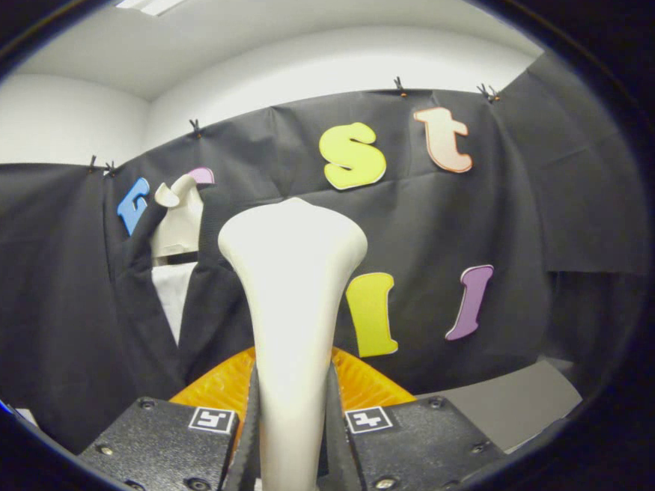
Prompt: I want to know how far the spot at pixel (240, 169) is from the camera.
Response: The camera is 73.4 cm from the spot at pixel (240, 169).

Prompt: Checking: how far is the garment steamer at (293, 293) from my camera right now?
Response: Close to 11.2 cm.

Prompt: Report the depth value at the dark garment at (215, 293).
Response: It's 25.1 cm away.

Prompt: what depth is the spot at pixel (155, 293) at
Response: Roughly 26.3 cm from the viewpoint.

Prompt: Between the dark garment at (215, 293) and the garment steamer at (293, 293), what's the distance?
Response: Around 18.2 cm, point to point.

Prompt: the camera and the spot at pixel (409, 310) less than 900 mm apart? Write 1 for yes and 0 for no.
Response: 1

